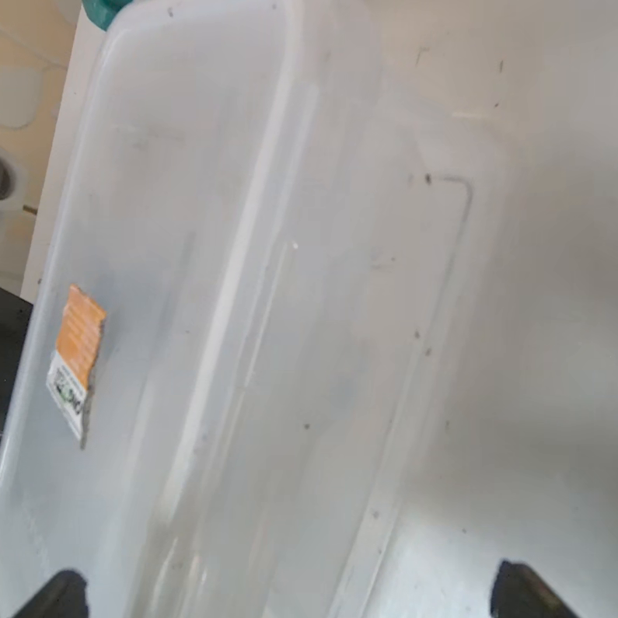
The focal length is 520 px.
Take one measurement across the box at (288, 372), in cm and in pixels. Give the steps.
Real size ≈ 13.9 cm
Endpoints: (34, 308), (438, 411)
Size in the image = √((438 − 34)² + (411 − 308)²) = 417 px
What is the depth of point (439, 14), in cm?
16.4
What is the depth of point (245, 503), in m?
0.109
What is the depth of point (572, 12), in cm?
13.2
